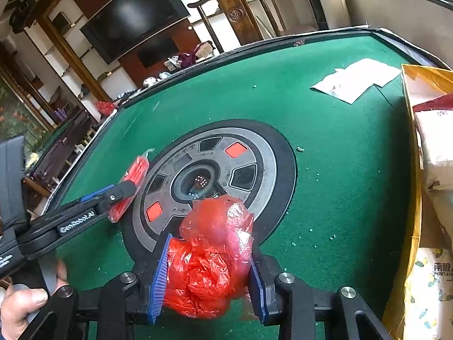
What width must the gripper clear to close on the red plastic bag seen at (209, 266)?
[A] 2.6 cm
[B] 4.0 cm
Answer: B
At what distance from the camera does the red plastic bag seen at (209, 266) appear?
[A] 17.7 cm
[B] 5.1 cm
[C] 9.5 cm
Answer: C
